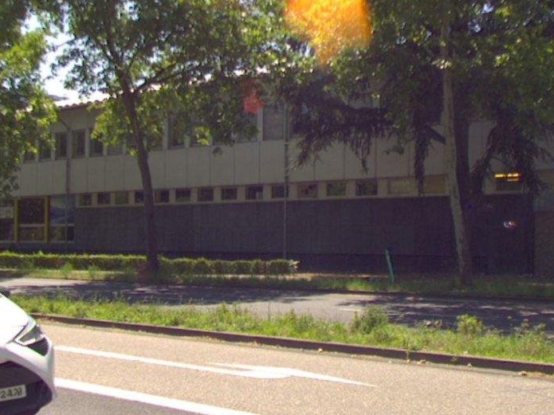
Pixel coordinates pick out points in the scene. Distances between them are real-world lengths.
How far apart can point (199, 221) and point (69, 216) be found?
10346mm

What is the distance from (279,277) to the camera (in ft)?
77.6

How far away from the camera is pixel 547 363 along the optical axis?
8433mm

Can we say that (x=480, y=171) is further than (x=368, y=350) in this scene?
Yes

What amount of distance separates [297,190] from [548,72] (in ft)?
60.1

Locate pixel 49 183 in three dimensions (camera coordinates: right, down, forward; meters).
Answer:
(-12.96, -1.31, 44.93)

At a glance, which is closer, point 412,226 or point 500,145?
point 500,145

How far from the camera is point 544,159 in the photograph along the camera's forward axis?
81.7 feet

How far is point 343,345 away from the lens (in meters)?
10.1

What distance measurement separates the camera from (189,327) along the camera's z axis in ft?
39.1

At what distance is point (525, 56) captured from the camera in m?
17.5

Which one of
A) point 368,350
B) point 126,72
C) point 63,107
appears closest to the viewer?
point 368,350

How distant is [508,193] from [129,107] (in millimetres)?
13996

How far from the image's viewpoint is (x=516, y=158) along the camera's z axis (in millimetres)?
24427

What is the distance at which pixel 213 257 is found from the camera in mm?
38022

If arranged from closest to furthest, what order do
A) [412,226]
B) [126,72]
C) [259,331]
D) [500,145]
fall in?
[259,331] → [500,145] → [126,72] → [412,226]

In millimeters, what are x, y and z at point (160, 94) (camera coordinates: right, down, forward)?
(-4140, -3899, 28284)

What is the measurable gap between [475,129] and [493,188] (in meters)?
2.21

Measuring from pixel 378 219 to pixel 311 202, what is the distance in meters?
3.42

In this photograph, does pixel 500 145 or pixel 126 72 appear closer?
pixel 500 145

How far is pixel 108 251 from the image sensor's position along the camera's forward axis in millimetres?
42323

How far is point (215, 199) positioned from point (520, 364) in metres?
34.1

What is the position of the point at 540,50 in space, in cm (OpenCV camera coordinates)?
(622, -359, 1900)
